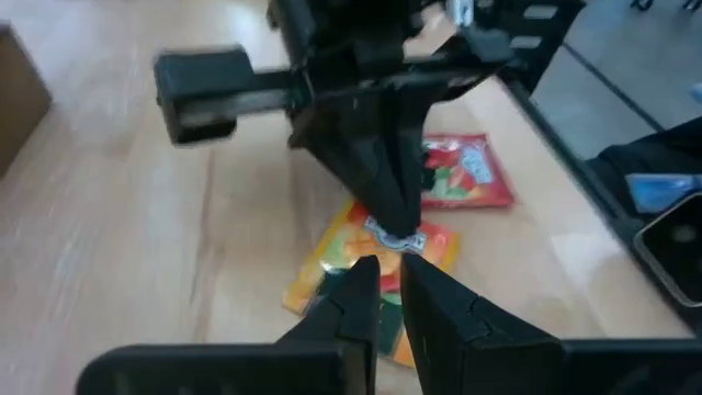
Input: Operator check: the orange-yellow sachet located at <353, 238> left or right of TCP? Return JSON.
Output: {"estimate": "left"}
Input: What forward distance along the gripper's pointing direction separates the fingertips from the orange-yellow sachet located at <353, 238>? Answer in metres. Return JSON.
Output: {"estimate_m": 0.066}
